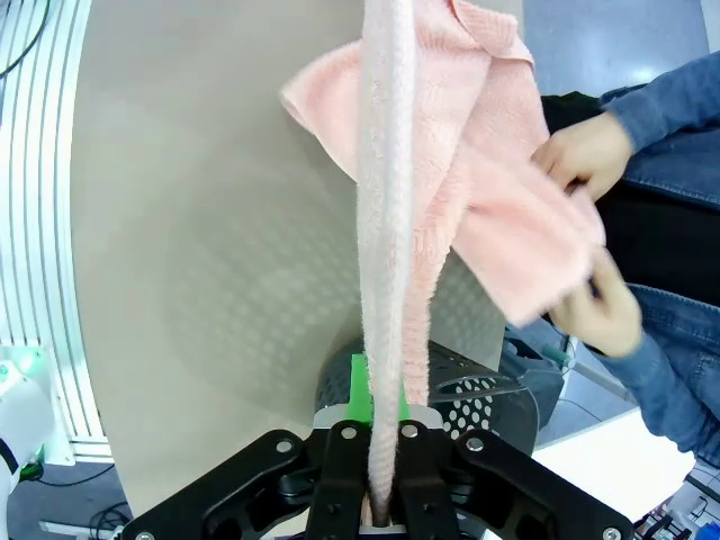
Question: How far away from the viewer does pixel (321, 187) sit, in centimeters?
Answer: 47.5cm or so.

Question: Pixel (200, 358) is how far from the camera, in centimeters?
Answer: 47.4cm, roughly.

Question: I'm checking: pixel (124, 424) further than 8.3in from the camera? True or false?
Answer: true

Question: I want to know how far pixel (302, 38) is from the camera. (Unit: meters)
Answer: Roughly 0.425m.

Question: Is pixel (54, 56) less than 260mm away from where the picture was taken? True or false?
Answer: false

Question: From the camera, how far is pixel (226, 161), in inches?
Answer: That's 17.1in.

